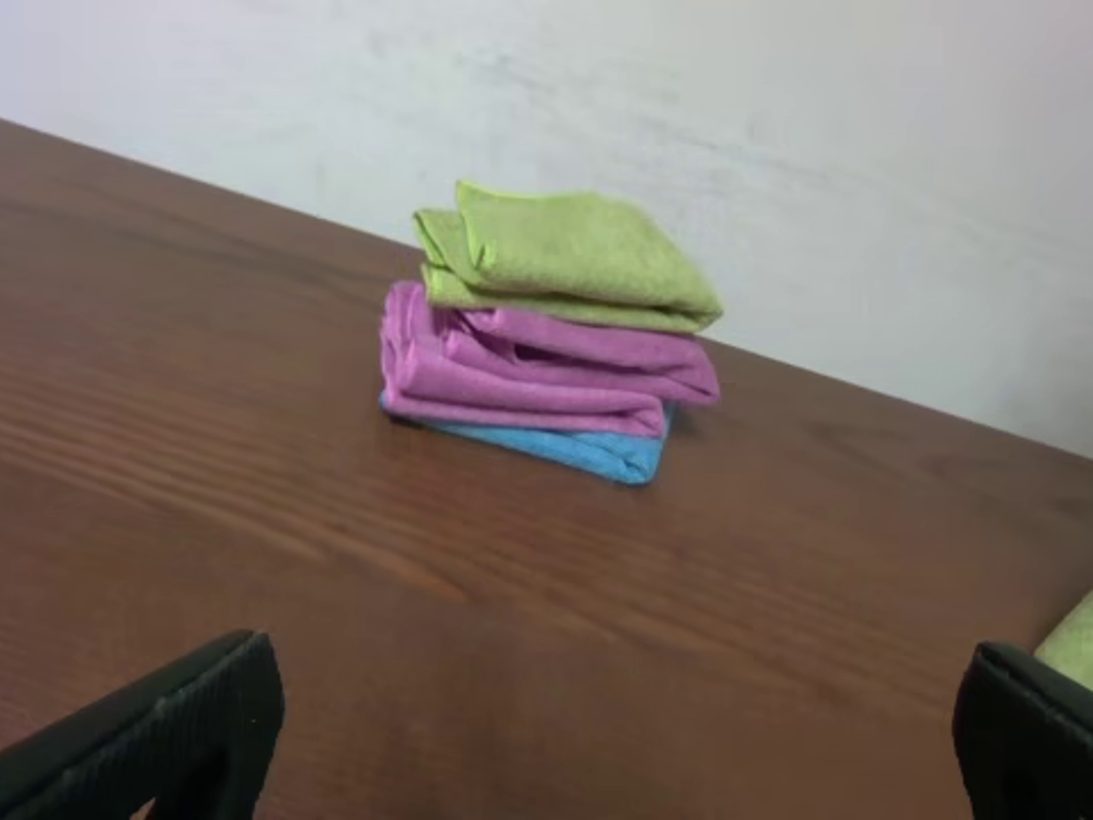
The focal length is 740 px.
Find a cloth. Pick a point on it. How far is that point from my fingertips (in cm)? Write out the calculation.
Where the fingertips would meet: at (607, 673), depth ~ 9.5 cm
Cloth: at (570, 258), depth ~ 38.6 cm
Forward = object depth - fingertip depth = 38.6 - 9.5 = 29.1 cm
Right of the fingertips ~ -2.2 cm
Down from the fingertips ~ -11.3 cm
Straight-line distance = sqrt(forward**2 + right**2 + down**2) = sqrt(29.1**2 + (-2.2)**2 + (-11.3)**2) = 31.3 cm
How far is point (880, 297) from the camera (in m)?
0.625
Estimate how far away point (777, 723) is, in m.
0.305
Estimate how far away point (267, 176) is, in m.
0.612
